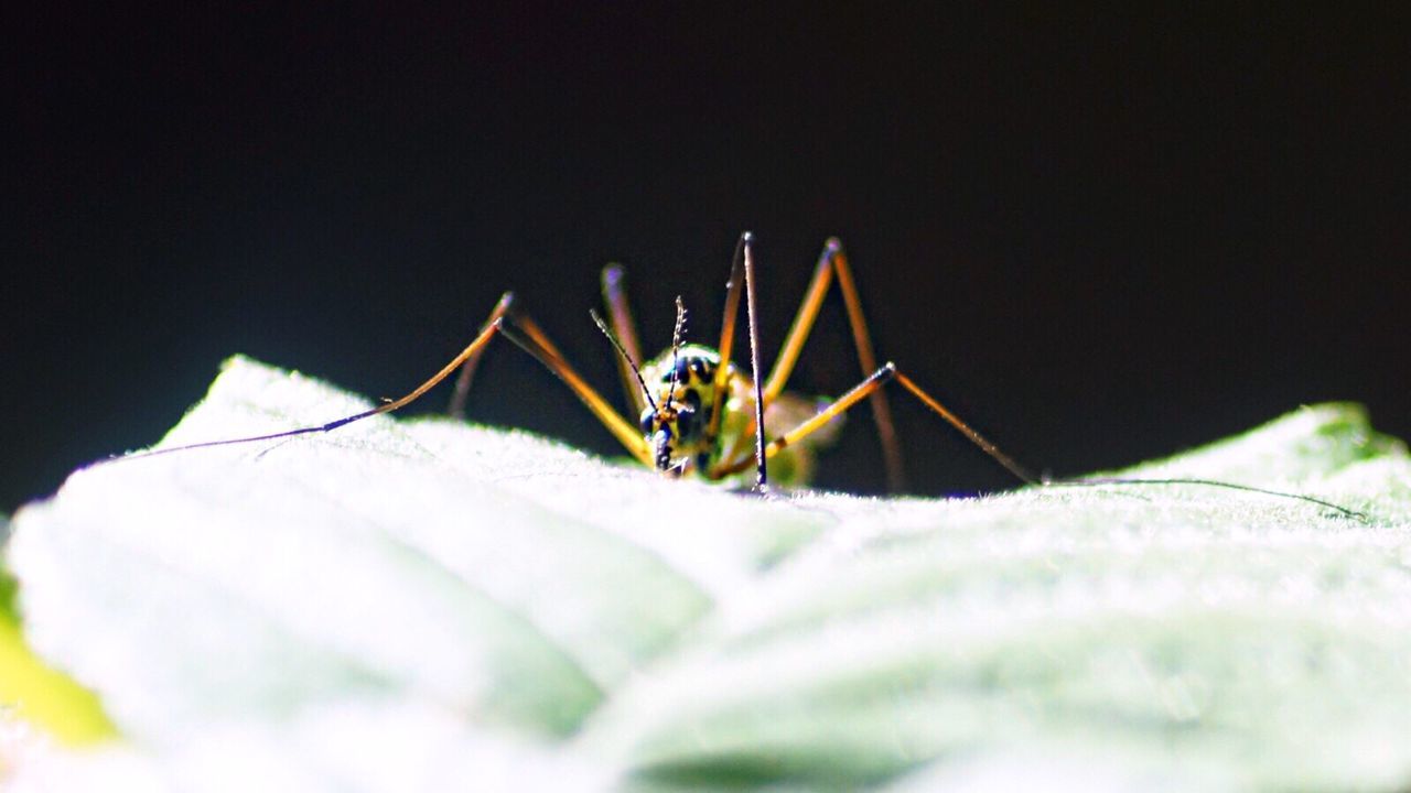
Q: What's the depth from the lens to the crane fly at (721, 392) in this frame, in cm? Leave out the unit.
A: 5.8
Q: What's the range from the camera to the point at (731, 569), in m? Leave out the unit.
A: 0.033
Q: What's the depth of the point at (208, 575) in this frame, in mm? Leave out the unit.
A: 32
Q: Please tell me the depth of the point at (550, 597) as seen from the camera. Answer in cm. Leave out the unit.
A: 3.2
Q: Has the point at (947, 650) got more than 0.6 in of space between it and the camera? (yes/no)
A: Yes
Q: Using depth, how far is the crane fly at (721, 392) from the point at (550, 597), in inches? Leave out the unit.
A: 1.1
